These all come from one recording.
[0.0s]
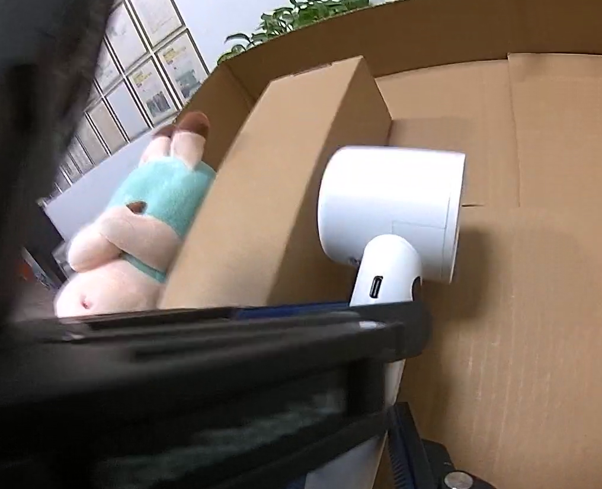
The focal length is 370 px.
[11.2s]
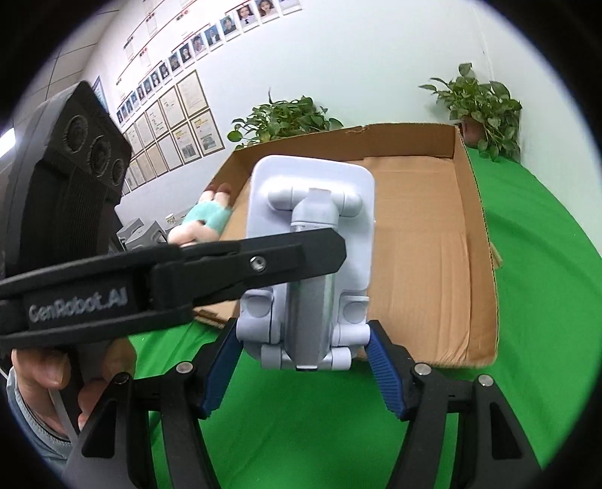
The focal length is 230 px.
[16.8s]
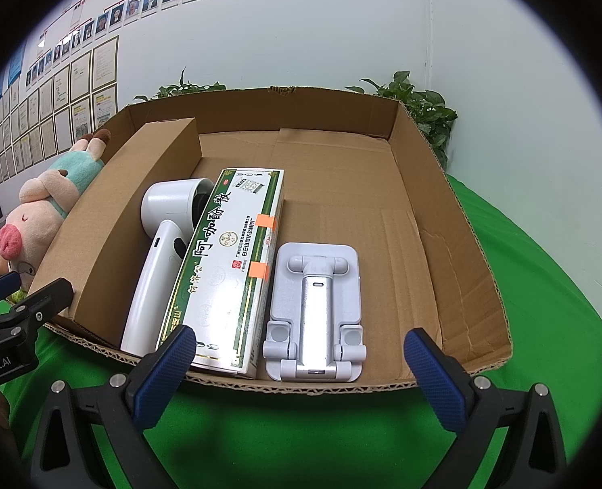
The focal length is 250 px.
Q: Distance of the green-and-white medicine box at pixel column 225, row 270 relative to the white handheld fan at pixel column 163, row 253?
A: 5.4 cm
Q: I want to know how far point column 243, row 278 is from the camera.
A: 15.3 cm
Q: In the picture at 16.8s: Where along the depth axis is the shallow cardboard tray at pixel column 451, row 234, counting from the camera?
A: 17.6 cm
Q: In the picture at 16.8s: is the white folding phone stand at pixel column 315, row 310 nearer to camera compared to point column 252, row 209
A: yes
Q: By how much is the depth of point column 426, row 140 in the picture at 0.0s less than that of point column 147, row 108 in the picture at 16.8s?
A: 7.0 cm
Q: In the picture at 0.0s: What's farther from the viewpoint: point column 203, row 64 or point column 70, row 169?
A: point column 70, row 169
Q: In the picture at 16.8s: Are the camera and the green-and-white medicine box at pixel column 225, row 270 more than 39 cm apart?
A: no
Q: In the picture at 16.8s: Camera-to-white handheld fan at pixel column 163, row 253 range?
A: 16.4 cm
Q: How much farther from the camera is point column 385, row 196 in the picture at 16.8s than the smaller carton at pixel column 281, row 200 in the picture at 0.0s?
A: 8.7 cm
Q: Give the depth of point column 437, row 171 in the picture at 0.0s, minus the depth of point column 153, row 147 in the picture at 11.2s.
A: -141.9 cm
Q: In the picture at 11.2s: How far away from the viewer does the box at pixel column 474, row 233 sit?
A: 22.4 cm
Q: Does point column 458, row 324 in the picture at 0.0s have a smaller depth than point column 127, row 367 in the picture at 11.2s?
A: no
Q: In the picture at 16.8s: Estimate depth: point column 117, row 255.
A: 14.9 cm
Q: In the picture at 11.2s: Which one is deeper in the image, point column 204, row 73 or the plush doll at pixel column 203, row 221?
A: point column 204, row 73
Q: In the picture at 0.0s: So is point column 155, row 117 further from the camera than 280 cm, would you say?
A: no
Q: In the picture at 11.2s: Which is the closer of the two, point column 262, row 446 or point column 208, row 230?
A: point column 262, row 446
